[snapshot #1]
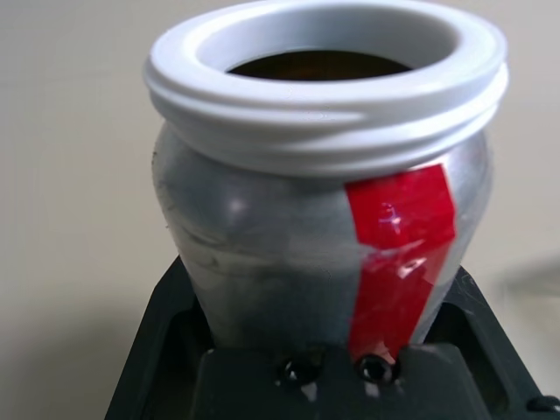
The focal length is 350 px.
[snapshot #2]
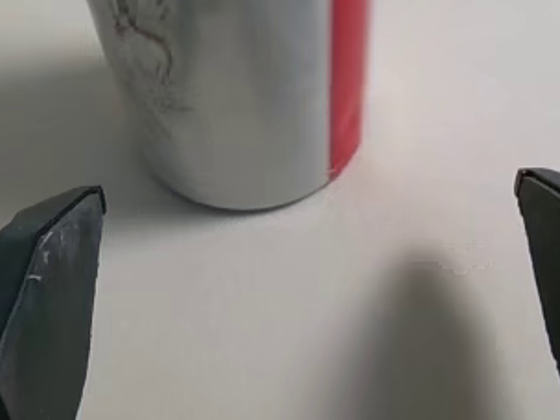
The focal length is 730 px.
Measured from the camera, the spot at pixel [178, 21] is 111 mm away.
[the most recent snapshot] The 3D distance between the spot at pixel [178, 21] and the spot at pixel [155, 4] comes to 4 mm.
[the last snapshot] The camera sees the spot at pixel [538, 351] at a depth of 133 mm.
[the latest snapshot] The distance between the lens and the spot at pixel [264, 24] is 112 mm.
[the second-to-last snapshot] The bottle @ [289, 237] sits 59 mm from the camera.
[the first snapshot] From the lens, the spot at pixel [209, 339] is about 86 mm away.
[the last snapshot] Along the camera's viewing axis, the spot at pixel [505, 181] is 151 mm out.
